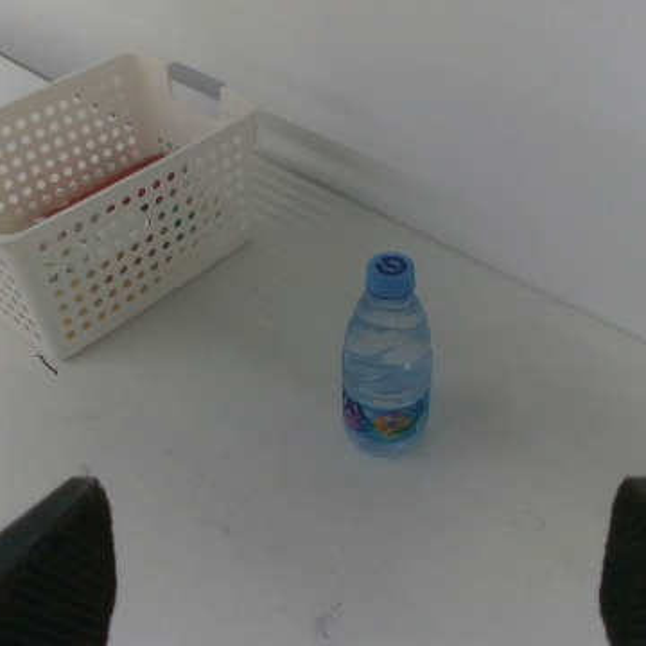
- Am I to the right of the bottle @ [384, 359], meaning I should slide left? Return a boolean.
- False
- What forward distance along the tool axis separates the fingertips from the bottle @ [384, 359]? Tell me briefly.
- About 38.6 cm.
